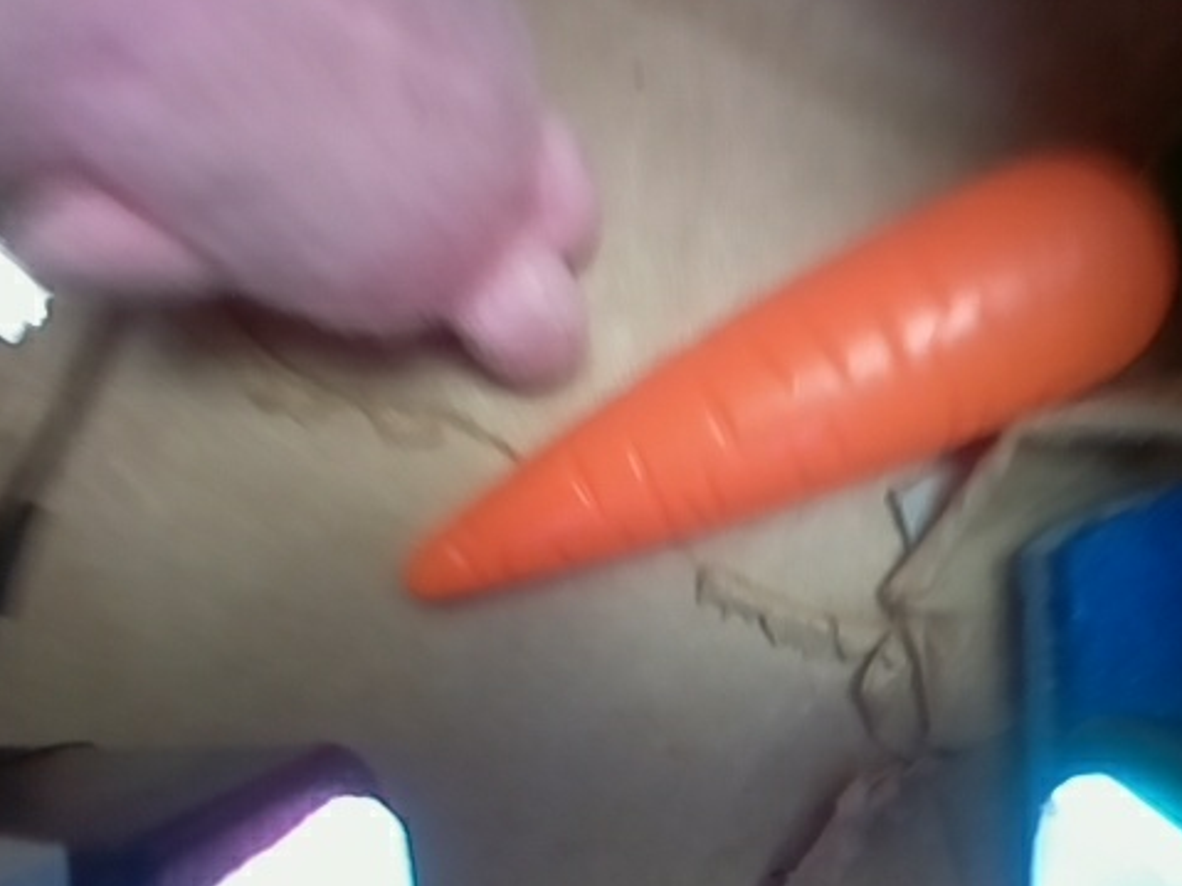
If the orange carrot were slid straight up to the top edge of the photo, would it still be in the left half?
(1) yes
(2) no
2
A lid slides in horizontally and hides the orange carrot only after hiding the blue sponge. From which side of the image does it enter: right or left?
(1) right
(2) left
1
